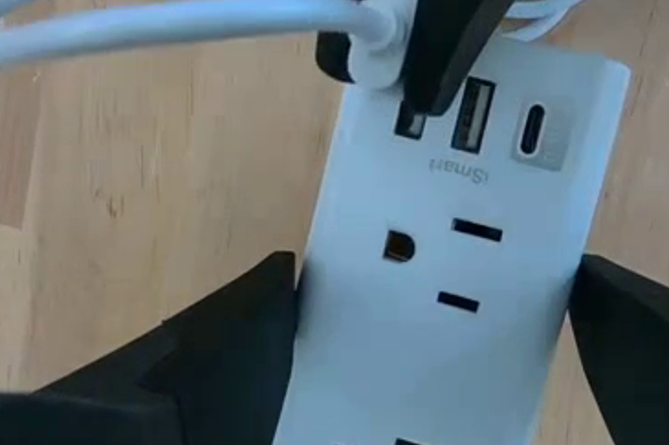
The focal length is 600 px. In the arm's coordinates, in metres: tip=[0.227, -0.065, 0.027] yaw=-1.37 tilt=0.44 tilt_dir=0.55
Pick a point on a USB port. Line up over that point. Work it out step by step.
USB port: pixel (477, 88)
Going straight down, the gripper lands at: (430, 291)
Gap right in the picture ≈ 0.009 m
Gap up in the picture ≈ 0.034 m
Picture right, in the arm's axes = (cos(yaw), sin(yaw)) = (cos(-1.37), sin(-1.37)) = (0.199, -0.980)
Picture up, in the arm's axes = (-sin(yaw), cos(yaw)) = (0.980, 0.199)
Move = gap right × picture right + gap up × picture up = 0.009 × (0.199, -0.980) + 0.034 × (0.980, 0.199) = (0.035, -0.002) m
Goal = tip + move = (0.227, -0.065) + (0.035, -0.002) = (0.262, -0.067) m
Distance to move = √(0.035² + (-0.002)²) = 0.035 m
Already lined up (within 0.02 m)? 0.035 ≥ 0.02, so no
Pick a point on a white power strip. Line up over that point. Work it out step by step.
White power strip: pixel (449, 226)
Going straight down, the gripper lands at: (430, 291)
Gap right in the picture ≈ 0.005 m
Gap up in the picture ≈ 0.012 m
Picture right, in the arm's axes = (cos(yaw), sin(yaw)) = (cos(-1.37), sin(-1.37)) = (0.199, -0.980)
Picture up, in the arm's axes = (-sin(yaw), cos(yaw)) = (0.980, 0.199)
Move = gap right × picture right + gap up × picture up = 0.005 × (0.199, -0.980) + 0.012 × (0.980, 0.199) = (0.013, -0.003) m
Goal = tip + move = (0.227, -0.065) + (0.013, -0.003) = (0.240, -0.068) m
Distance to move = √(0.013² + (-0.003)²) = 0.013 m
Already lined up (within 0.02 m)? 0.013 < 0.02, so yes
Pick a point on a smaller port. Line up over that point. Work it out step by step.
Smaller port: pixel (536, 119)
Going straight down, the gripper lands at: (430, 291)
Gap right in the picture ≈ 0.018 m
Gap up in the picture ≈ 0.029 m
Picture right, in the arm's axes = (cos(yaw), sin(yaw)) = (cos(-1.37), sin(-1.37)) = (0.199, -0.980)
Picture up, in the arm's axes = (-sin(yaw), cos(yaw)) = (0.980, 0.199)
Move = gap right × picture right + gap up × picture up = 0.018 × (0.199, -0.980) + 0.029 × (0.980, 0.199) = (0.032, -0.012) m
Goal = tip + move = (0.227, -0.065) + (0.032, -0.012) = (0.259, -0.077) m
Distance to move = √(0.032² + (-0.012)²) = 0.034 m
Already lined up (within 0.02 m)? 0.034 ≥ 0.02, so no
